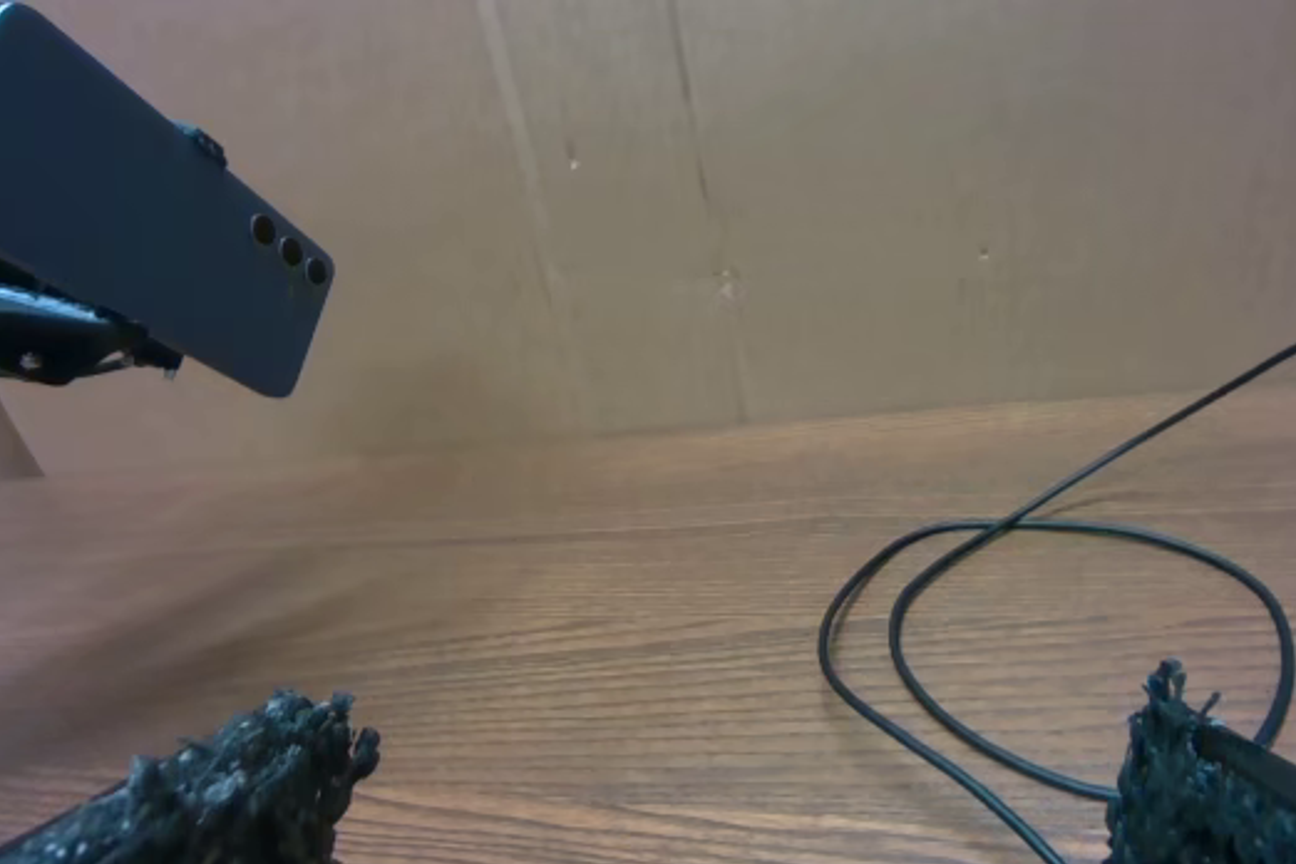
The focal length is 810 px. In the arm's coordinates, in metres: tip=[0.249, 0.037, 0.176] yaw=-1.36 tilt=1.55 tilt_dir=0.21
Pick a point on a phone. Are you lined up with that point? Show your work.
Phone: at (108, 212)
Spot straight below the gripper: below the image
Error right in the image ≈ -0.218 m
Error up in the image ≈ 0.217 m
Image right, in the arm's axes = (cos(yaw), sin(yaw)) = (cos(-1.36), sin(-1.36)) = (0.209, -0.978)
Image up, in the arm's axes = (-sin(yaw), cos(yaw)) = (0.978, 0.209)
Move = error right · image right + error up · image up = -0.218 · (0.209, -0.978) + 0.217 · (0.978, 0.209) = (0.167, 0.259) m
New position = tip + move = (0.249, 0.037) + (0.167, 0.259) = (0.416, 0.296) m
Length of the move = √(0.167² + 0.259²) = 0.308 m
Lined up (within 0.02 m)? 0.308 ≥ 0.02, so no
